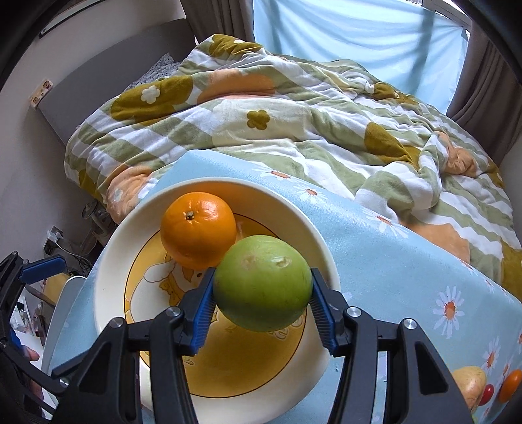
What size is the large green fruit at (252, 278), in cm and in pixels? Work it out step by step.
Physical span ≈ 5.0 cm
Edge pixels: (222, 259), (303, 311)
Span in pixels = √((303 − 222)² + (311 − 259)²) = 96 px
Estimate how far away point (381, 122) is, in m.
0.528
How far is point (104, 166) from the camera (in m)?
0.505
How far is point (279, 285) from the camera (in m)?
0.091
